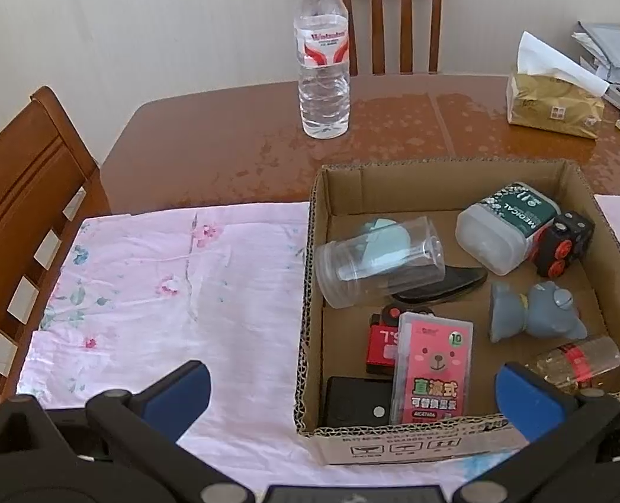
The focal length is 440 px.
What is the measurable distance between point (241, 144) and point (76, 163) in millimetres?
252

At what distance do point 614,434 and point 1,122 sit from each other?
1.940 metres

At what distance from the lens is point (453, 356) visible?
28.5cm

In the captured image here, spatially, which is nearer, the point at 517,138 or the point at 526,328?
the point at 526,328

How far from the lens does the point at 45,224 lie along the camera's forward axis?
0.532 meters

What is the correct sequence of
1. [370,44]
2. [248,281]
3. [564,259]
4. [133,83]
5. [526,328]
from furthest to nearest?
[133,83] → [370,44] → [248,281] → [564,259] → [526,328]

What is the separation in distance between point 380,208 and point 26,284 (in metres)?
0.472

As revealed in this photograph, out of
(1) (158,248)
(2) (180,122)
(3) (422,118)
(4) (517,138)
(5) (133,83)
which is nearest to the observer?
(1) (158,248)

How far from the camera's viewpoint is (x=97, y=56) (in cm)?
123.5

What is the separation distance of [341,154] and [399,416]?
1.131 ft

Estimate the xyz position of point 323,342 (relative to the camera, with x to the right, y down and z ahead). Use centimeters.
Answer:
(1.0, 7.1, 34.0)

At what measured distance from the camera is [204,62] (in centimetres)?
127.9

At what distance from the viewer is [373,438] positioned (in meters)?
0.234

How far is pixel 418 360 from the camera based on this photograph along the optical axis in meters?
0.278

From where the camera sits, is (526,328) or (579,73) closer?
(526,328)

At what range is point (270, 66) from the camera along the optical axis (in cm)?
129.0

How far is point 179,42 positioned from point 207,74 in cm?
14.5

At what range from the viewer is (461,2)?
1096mm

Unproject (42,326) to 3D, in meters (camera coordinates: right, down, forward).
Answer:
(-0.285, 0.076, 0.400)

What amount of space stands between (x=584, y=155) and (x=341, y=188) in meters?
0.341

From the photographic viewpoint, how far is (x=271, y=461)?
29.5 centimetres

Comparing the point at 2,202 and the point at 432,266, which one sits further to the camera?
the point at 2,202

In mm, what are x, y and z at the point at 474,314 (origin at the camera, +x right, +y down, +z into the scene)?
(133, 51, 339)
